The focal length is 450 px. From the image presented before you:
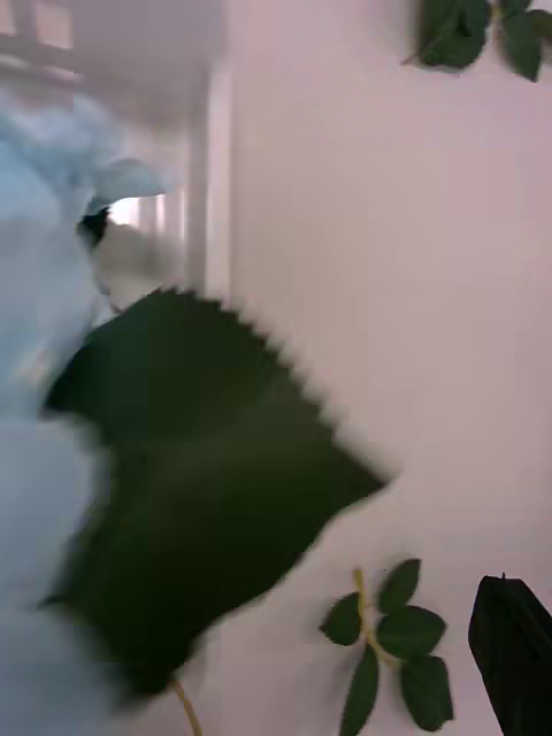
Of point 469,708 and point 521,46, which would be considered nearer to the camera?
point 469,708

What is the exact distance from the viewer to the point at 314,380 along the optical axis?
295 mm

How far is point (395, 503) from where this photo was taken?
0.313m

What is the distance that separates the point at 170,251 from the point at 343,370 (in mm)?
134

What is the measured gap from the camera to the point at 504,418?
352mm

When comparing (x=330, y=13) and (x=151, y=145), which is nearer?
(x=151, y=145)

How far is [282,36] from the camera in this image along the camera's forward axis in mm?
300

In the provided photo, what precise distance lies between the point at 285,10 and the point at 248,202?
141 millimetres

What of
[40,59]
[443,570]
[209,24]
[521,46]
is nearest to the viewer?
[40,59]

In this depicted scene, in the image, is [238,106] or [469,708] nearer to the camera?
[238,106]

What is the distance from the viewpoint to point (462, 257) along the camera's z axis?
34.5 cm

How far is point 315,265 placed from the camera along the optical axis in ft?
0.983

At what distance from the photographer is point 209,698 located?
262 mm

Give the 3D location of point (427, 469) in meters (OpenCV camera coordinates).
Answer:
(0.110, 0.073, 0.323)

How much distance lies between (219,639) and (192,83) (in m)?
0.319

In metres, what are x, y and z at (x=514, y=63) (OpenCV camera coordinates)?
(0.202, -0.256, 0.375)

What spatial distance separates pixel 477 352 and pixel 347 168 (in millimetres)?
168

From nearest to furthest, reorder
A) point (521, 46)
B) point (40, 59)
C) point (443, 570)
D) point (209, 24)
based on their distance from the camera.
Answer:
point (40, 59) → point (209, 24) → point (443, 570) → point (521, 46)

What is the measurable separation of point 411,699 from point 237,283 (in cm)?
29.3

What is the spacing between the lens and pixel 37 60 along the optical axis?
0.745ft

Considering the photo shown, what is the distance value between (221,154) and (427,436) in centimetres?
23.1

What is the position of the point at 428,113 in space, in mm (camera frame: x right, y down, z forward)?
(118, -195, 341)

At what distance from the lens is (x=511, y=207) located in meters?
0.366
